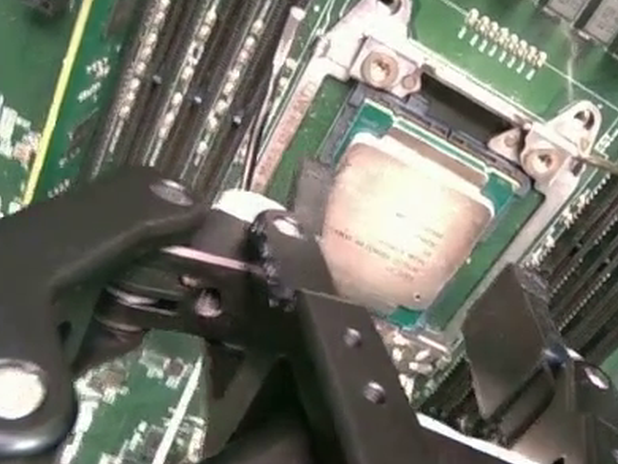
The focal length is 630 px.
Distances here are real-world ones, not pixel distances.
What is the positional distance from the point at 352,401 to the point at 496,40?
104mm

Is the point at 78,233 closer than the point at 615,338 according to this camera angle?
Yes

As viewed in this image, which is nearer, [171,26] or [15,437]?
[15,437]

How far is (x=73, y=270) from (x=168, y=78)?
8.4 cm

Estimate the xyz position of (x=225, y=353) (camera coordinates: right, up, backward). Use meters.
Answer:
(-0.014, -0.021, -0.108)

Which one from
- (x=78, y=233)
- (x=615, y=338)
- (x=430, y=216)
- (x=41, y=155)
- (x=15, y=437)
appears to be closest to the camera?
(x=15, y=437)

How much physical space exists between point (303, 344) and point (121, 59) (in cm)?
9.6

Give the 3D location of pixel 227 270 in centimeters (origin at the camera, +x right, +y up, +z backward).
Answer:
(-1.3, -0.6, -10.3)

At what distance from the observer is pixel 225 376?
10.8 cm

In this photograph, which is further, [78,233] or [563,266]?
[563,266]

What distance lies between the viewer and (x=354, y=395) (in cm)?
7.5

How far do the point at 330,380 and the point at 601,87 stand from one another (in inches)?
4.43

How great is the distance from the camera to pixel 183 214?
104 mm

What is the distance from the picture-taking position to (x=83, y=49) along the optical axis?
0.126 m

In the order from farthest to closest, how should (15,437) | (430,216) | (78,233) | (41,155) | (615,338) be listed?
1. (615,338)
2. (430,216)
3. (41,155)
4. (78,233)
5. (15,437)

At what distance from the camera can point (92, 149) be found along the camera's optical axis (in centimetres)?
16.3

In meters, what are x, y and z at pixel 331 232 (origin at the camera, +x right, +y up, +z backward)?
(0.006, 0.000, -0.164)

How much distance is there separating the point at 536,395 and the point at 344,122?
7.9 centimetres

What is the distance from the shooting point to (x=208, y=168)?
16.6 centimetres

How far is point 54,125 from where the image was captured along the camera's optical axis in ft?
0.426

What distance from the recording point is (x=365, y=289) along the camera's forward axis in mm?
172

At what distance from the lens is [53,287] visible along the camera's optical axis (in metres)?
0.077

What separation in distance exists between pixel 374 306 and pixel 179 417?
0.271ft
